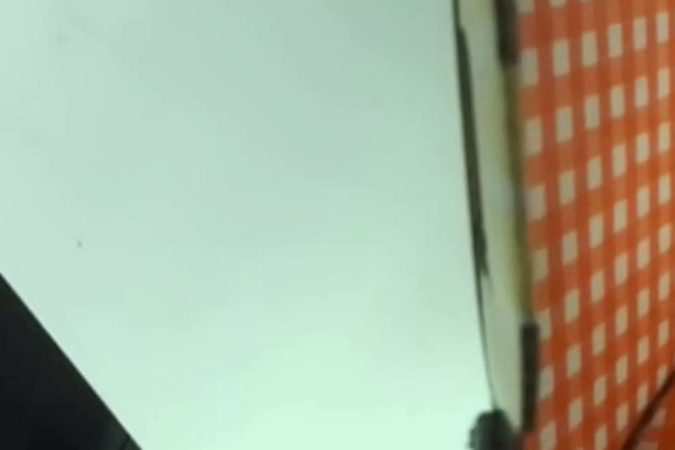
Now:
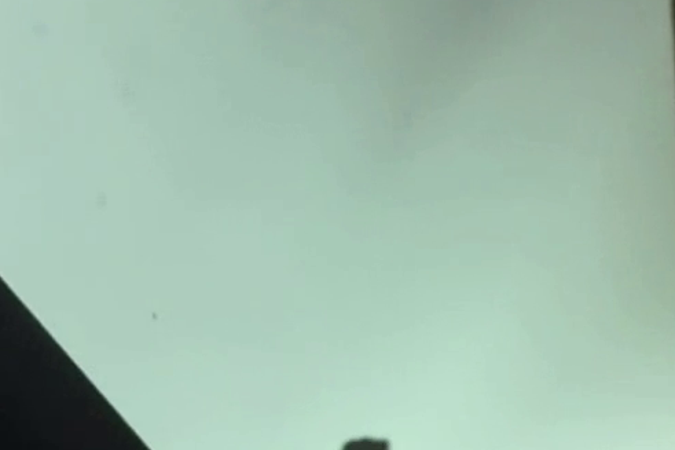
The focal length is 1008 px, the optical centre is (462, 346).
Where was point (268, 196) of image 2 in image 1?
[172, 135]
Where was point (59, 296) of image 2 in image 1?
out of view
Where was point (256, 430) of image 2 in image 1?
[160, 344]
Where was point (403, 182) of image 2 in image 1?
[286, 128]
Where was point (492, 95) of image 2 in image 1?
[361, 56]
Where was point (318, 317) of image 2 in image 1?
[213, 245]
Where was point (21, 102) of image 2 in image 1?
out of view
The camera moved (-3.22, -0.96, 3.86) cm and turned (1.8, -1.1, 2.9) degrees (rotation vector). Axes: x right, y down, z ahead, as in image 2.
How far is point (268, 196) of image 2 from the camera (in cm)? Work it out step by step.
Match in image 1: (172, 135)
Lens distortion: small
With the camera's turn undone = (172, 135) rotated by (-1.8, 1.1, -2.9) degrees = (185, 183)
Disparity in x = 185 - 268 = -83 px
Pixels from centre = 185 - 462 = -277 px
Depth = (focal length * move right - pixels from centre * move ahead) / disparity = (1008 * (-3.22) - (-277) * 3.86) / (-83) = (-3245.76 - (-1069.22)) / (-83) = -2176.54 / (-83) = 26.2 cm
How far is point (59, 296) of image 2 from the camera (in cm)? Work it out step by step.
Match in image 1: out of view, so can't triangulate
Depth by eye ~ 29.9 cm
